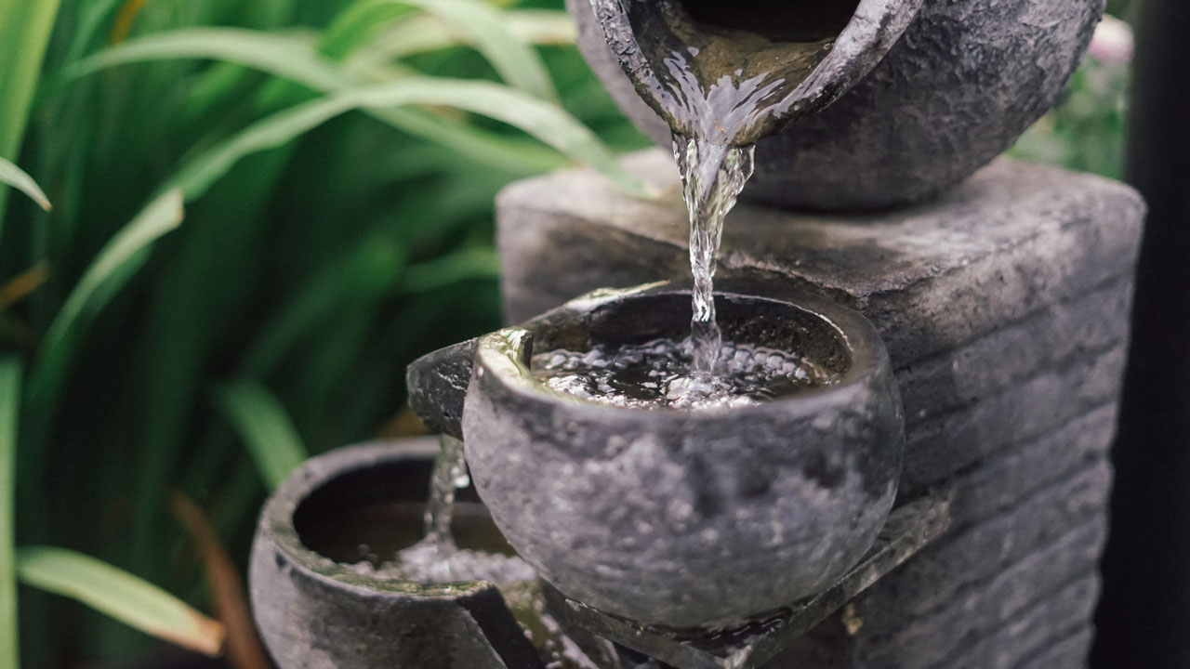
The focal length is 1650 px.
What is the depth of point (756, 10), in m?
0.698
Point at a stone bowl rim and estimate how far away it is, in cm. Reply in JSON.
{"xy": [803, 400], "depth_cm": 55.0}
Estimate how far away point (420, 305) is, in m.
1.053
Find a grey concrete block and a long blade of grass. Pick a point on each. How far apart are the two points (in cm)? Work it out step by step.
Grey concrete block: pixel (836, 256), depth: about 69.1 cm
Long blade of grass: pixel (403, 119), depth: about 86.6 cm
Difference in the image plane: about 21.7 cm
Depth difference = 86.6 - 69.1 = 17.5 cm
Total distance = sqrt(difference in the image plane^2 + depth difference^2) = sqrt(21.7^2 + 17.5^2) = 27.9 cm
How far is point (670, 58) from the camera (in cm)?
66.3
